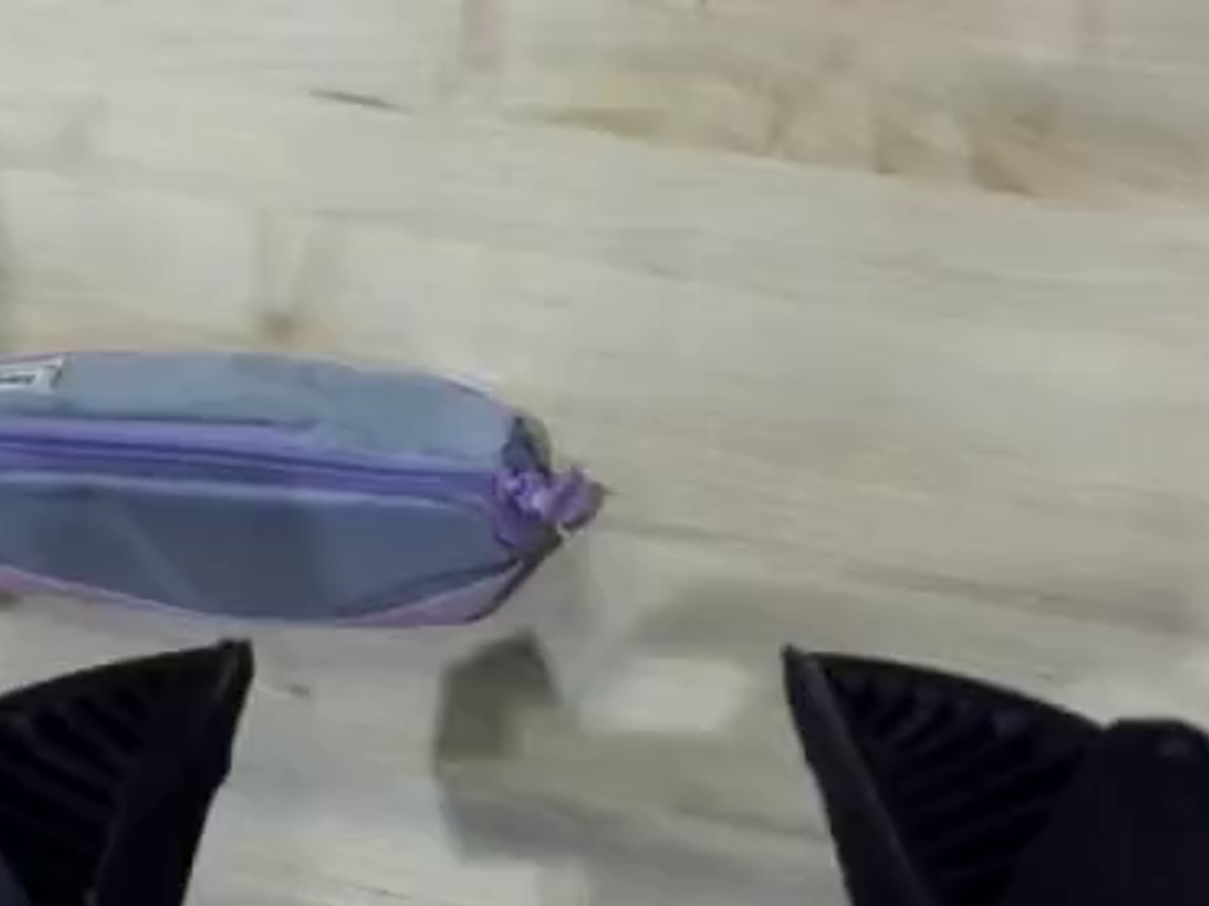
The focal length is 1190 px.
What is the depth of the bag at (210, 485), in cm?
38.4
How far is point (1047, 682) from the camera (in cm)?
39.3
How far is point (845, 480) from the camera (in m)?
0.404
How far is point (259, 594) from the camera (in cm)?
38.3
